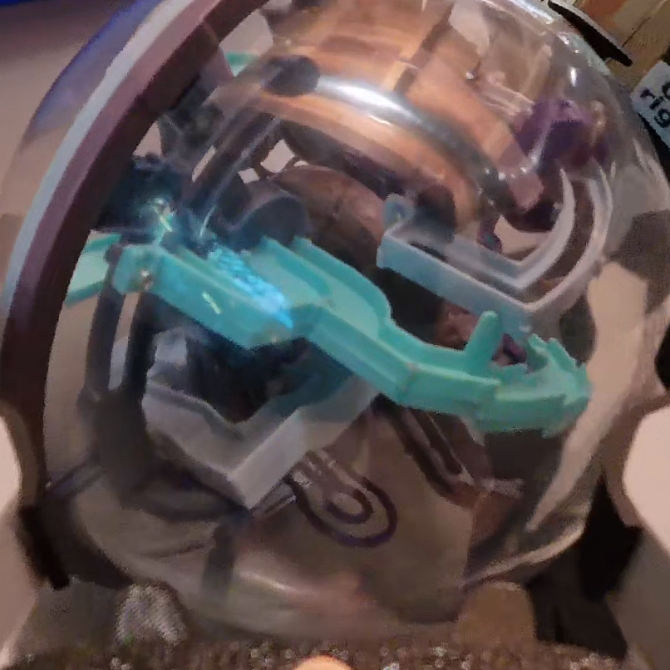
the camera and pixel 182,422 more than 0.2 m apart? No
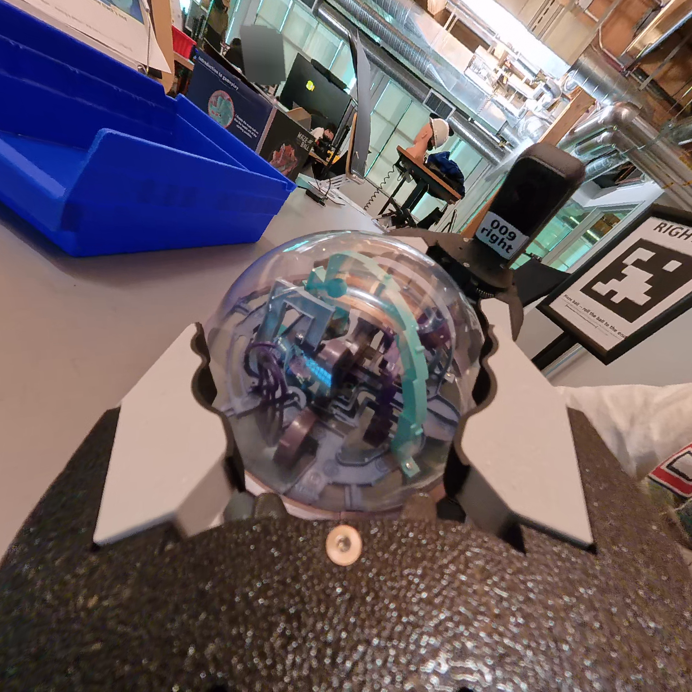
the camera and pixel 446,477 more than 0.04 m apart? Yes
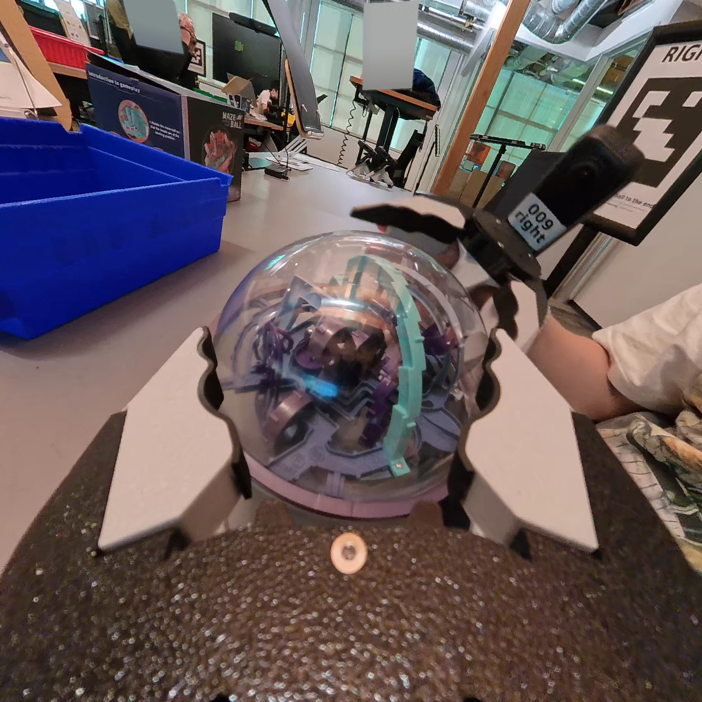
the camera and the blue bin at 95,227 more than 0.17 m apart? Yes
